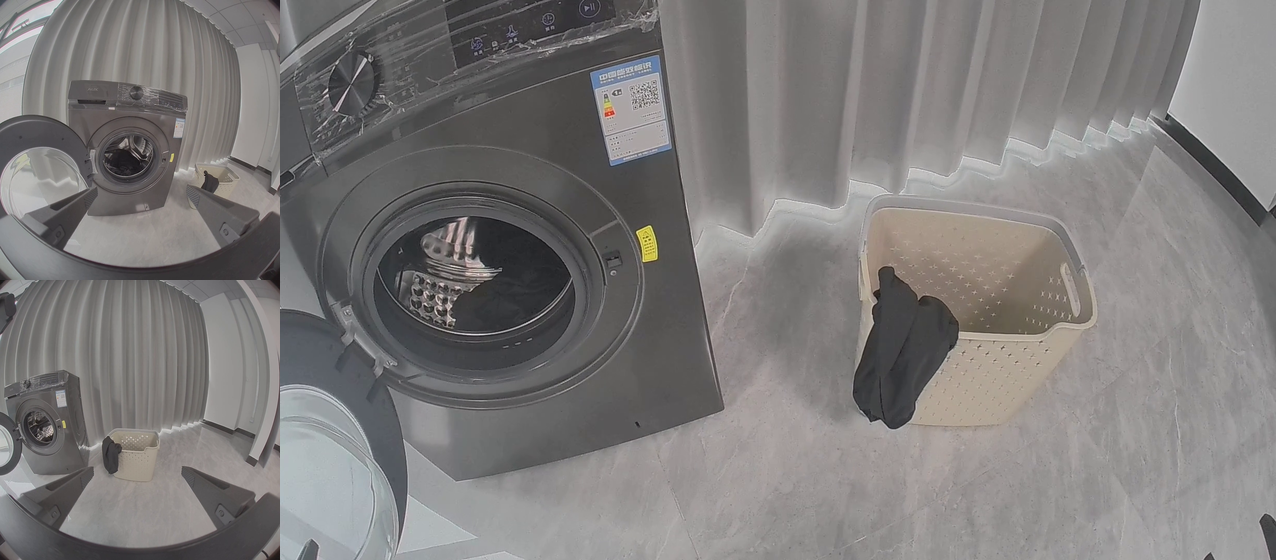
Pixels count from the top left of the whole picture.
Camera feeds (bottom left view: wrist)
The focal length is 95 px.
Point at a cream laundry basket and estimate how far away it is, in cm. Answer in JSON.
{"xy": [138, 462], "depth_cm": 60.2}
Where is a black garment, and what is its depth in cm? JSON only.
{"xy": [111, 455], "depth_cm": 54.8}
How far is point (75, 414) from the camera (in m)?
0.689
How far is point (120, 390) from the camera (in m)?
1.040
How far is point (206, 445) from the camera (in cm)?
110.1
